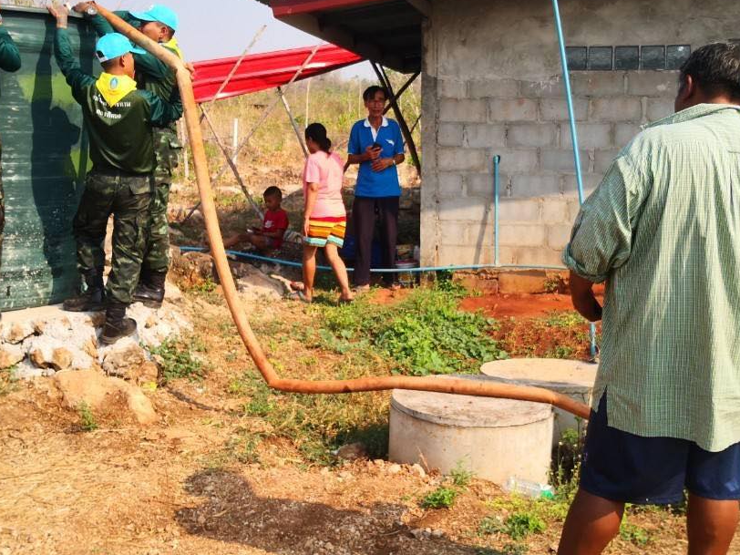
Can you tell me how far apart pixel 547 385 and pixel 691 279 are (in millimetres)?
2516

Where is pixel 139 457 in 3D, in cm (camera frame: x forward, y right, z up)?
(492, -121, -95)

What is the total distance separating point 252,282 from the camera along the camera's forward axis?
29.7ft

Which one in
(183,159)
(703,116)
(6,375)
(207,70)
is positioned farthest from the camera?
(183,159)

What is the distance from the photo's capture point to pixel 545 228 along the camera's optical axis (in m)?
8.87

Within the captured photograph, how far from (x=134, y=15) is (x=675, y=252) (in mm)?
4739

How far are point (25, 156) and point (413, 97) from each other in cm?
2099

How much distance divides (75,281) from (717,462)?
183 inches

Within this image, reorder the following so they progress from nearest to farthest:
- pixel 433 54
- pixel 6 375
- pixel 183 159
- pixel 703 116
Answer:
pixel 703 116
pixel 6 375
pixel 433 54
pixel 183 159

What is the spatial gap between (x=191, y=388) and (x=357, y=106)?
24.8m

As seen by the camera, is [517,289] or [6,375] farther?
[517,289]

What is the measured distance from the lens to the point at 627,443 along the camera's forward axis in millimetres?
2852

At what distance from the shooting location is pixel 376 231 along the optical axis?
9.51m

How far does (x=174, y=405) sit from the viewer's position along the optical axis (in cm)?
572

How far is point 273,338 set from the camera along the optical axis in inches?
288

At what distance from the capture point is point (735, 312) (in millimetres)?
2760

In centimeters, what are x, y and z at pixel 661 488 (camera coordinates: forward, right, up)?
(287, 91, -66)

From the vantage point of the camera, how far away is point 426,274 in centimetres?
920

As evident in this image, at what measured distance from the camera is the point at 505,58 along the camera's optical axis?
8.68m

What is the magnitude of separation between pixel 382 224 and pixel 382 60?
424 centimetres

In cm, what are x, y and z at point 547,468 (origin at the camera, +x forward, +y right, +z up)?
(477, 92, -99)

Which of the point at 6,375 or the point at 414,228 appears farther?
the point at 414,228
